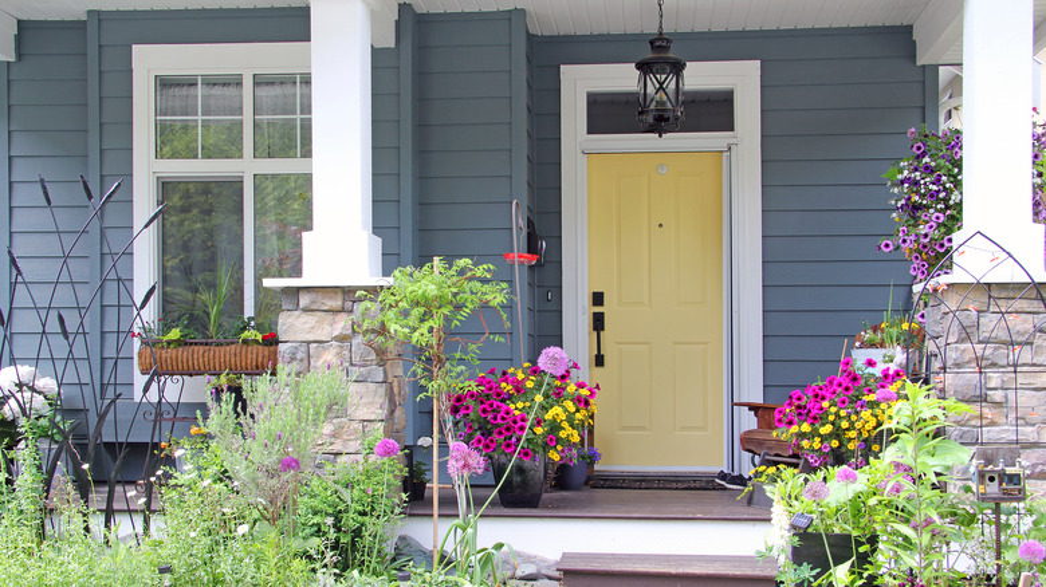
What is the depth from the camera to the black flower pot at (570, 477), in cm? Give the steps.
Edge pixels: (556, 475), (588, 475)
True size across the view ≈ 15.2 cm
Size in the image = 588 − 556 = 32 px
Focal length ≈ 890 px
Distance from the camera = focal length × true size / size in the image = 890 × 15.2 / 32 = 422.8 cm
